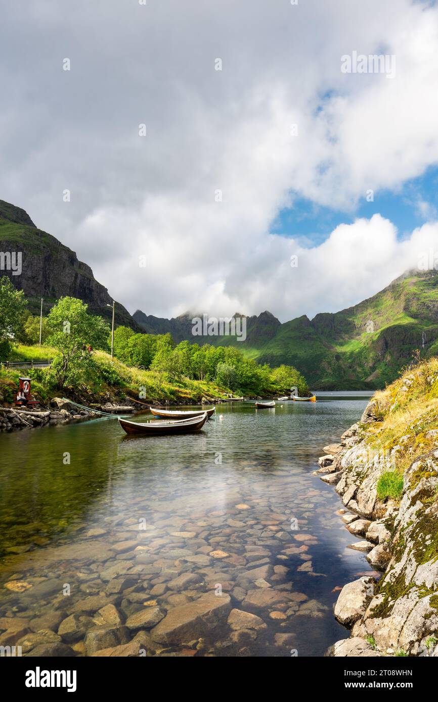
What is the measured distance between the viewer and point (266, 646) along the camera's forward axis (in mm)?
6660

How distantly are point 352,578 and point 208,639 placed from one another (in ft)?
14.2

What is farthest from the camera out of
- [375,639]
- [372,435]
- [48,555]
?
[372,435]

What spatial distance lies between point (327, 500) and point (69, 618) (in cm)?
1223

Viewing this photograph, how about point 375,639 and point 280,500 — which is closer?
point 375,639

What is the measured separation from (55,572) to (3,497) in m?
8.72

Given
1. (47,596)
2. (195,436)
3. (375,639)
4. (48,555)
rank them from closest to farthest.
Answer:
(375,639)
(47,596)
(48,555)
(195,436)

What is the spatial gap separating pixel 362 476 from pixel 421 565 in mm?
10455

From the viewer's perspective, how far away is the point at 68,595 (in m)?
8.49

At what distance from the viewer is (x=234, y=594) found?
8.52 metres

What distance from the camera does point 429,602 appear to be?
5.44 m

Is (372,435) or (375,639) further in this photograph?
(372,435)

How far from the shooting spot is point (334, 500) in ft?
53.9

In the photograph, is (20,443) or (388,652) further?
(20,443)

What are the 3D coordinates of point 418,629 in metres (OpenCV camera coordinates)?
(2.95, 4.13, 5.25)

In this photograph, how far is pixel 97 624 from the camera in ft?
24.1

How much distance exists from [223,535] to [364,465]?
7.91 m

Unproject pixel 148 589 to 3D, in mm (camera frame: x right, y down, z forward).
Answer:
(-1727, 5878, 8750)

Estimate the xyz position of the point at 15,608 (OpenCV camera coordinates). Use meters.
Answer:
(-4.56, 5.79, 7.98)

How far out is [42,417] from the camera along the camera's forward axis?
1833 inches

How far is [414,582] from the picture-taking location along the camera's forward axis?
6.07m

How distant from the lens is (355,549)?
11.0 meters
